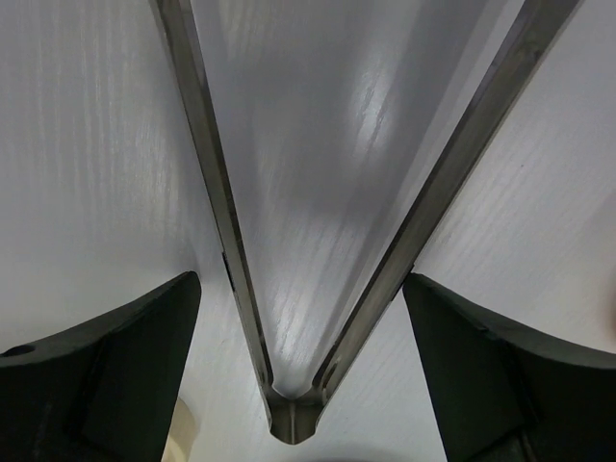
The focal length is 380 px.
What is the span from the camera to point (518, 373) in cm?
7.3

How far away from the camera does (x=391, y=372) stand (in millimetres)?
189

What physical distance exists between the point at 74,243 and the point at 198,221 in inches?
1.95

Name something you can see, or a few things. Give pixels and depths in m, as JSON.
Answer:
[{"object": "white table", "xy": [88, 143], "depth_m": 0.119}]

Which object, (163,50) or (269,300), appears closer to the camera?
(163,50)

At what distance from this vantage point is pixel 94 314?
16.2cm

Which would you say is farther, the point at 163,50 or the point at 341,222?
the point at 341,222

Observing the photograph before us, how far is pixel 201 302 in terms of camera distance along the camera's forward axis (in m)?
0.159

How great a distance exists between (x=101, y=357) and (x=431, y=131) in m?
0.110

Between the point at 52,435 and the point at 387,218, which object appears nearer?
the point at 52,435

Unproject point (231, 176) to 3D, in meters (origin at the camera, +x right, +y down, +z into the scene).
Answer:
(-0.026, -0.020, 0.127)

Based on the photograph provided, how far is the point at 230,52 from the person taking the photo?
10.5 centimetres

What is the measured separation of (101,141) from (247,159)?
0.047 m

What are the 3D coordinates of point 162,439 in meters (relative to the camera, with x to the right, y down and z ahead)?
(-0.045, 0.062, 0.112)

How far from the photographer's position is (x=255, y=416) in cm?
20.8

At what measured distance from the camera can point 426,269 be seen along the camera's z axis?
0.496ft

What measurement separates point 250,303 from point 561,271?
130 millimetres

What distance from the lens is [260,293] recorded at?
0.156 metres
